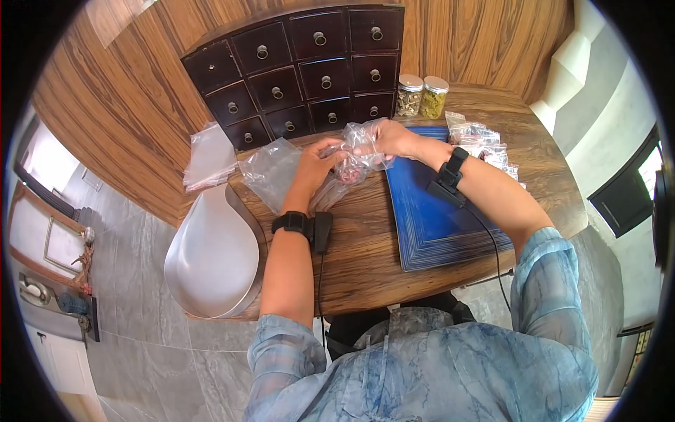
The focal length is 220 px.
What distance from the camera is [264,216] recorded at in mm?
429

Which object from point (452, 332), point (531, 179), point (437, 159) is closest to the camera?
point (452, 332)

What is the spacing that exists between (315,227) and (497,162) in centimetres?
40.0

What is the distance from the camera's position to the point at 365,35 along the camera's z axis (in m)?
0.272

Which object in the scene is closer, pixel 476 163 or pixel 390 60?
pixel 476 163

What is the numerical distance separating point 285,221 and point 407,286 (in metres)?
0.236

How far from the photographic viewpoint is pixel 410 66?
1.895 feet

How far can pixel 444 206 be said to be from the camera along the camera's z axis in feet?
1.417

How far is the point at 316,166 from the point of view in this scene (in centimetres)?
37.1

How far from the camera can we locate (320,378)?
8.65 inches

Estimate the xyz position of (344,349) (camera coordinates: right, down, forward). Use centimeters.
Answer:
(1.2, 29.9, 42.9)

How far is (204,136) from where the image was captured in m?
0.521

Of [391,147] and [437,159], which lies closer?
[437,159]

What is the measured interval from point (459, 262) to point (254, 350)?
371 millimetres

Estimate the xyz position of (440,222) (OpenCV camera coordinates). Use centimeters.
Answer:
(20.6, 0.6, 40.9)

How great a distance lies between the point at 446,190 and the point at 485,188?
80 millimetres

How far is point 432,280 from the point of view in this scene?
35.0 centimetres

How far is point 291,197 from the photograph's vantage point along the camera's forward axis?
0.365 m

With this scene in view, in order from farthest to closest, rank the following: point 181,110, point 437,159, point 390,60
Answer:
1. point 181,110
2. point 390,60
3. point 437,159

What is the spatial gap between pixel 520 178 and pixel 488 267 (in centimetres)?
26.2

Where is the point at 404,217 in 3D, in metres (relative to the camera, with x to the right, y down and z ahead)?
(0.116, -0.003, 0.374)

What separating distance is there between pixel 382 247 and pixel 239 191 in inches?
13.09
